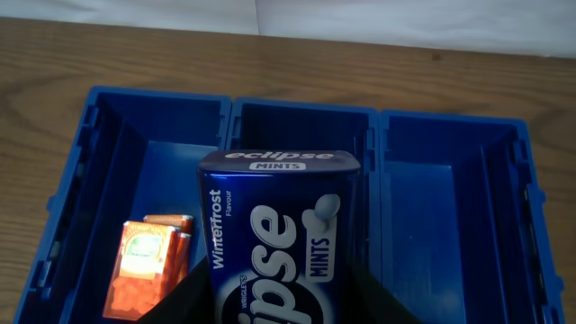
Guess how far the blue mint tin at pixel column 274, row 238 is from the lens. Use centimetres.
About 6.9 centimetres.
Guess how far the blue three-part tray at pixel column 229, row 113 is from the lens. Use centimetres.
About 19.5 centimetres.
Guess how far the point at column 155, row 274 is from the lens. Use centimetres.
About 19.6 centimetres.
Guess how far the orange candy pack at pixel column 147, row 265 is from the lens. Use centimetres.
About 19.7 centimetres.
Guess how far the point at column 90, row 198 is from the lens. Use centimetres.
About 19.7 centimetres.
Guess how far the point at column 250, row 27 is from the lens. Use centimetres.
About 30.8 centimetres.
